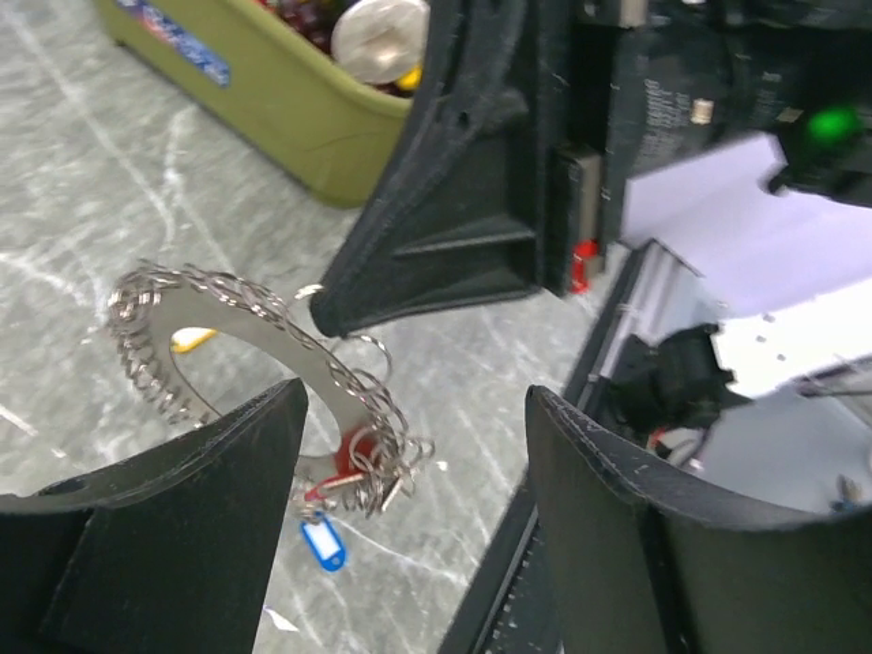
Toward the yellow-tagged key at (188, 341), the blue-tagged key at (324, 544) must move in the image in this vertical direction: up.
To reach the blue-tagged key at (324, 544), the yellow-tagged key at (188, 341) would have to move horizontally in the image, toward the right.
